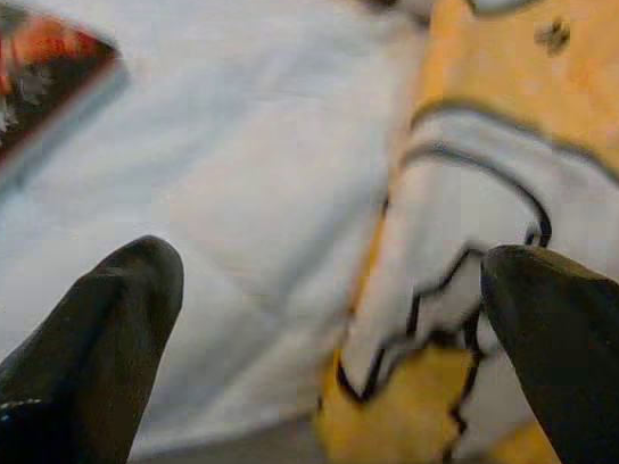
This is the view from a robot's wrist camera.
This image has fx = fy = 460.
Ranking the point at (96,320) and the point at (239,248) by depth, the farther comes out as the point at (239,248).
The camera is separated from the point at (599,264) by 8.5 inches.
Looking through the camera, the point at (418,191) is about 8.3 inches away.
The point at (362,417) is at a depth of 8.2 inches.
The depth of the point at (531,91) is 9.0 inches.
From the point at (418,191) to the point at (531,91) it is 3.3 inches.
The camera is separated from the point at (148,129) by 8.5 inches.
